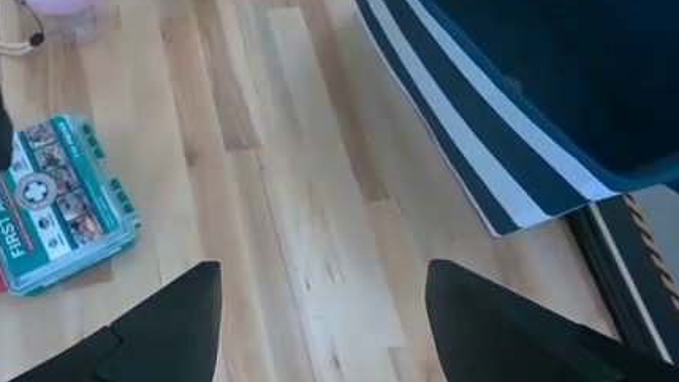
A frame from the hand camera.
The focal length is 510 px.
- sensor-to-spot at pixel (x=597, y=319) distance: 58.0 centimeters
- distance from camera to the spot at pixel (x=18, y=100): 51.3 centimeters
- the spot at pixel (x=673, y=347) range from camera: 57.1 centimeters
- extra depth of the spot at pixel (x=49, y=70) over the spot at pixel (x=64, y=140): 7.7 centimeters
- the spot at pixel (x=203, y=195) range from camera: 52.4 centimeters
